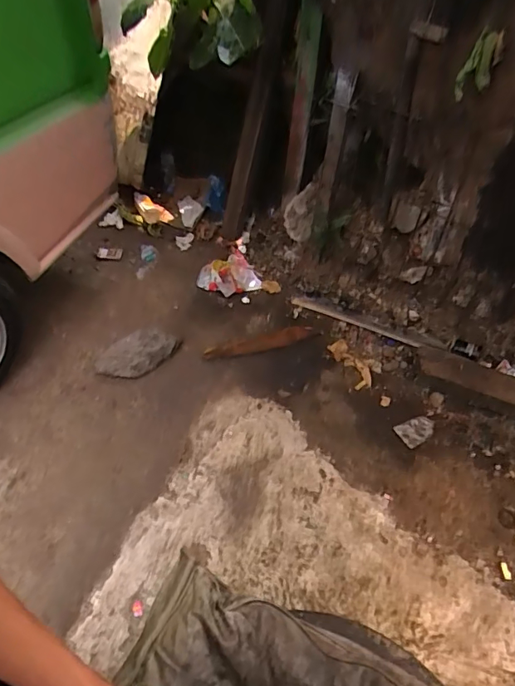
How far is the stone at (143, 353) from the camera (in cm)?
161.2
